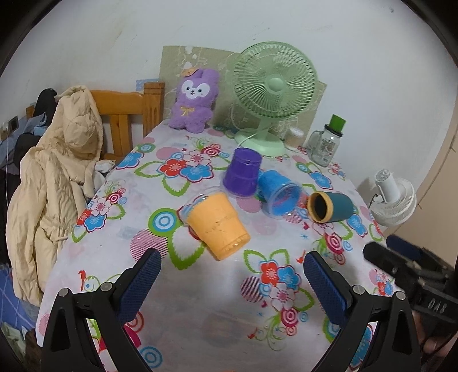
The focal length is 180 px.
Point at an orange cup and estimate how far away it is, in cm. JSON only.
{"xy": [217, 225], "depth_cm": 21.4}
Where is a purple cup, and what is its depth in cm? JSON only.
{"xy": [242, 173], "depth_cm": 31.3}
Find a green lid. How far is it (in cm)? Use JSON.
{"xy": [337, 123], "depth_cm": 46.5}
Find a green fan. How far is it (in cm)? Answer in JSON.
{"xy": [273, 94], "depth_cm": 35.4}
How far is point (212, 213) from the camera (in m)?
0.218
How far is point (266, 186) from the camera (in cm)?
32.1
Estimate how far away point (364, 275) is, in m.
0.251
